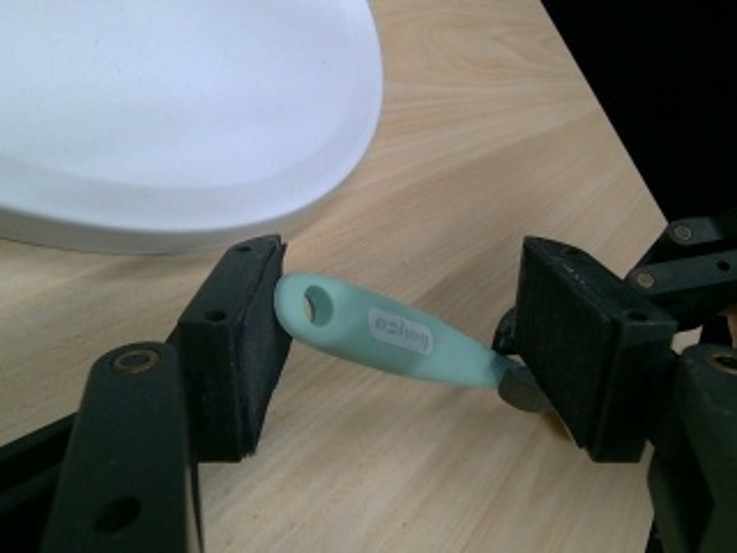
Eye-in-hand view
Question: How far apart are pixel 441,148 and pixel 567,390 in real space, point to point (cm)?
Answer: The distance is about 16 centimetres.

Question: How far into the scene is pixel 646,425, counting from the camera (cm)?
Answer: Depth: 8 centimetres.

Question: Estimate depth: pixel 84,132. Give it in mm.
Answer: It's 113 millimetres away.

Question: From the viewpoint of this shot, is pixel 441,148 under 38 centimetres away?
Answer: Yes.

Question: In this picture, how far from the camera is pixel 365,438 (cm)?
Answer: The camera is 14 centimetres from pixel 365,438.

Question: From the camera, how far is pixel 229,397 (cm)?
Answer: It's roughly 8 centimetres from the lens.

